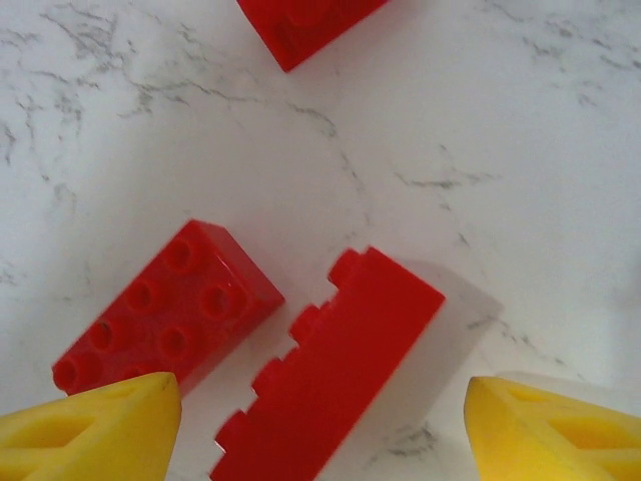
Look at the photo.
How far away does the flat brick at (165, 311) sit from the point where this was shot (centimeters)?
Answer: 10.5
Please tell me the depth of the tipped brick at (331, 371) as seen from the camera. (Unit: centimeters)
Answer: 8.2
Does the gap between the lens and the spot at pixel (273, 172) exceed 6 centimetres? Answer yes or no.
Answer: yes
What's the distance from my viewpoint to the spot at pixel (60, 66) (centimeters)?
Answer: 15.1
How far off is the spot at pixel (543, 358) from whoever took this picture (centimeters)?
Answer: 10.0
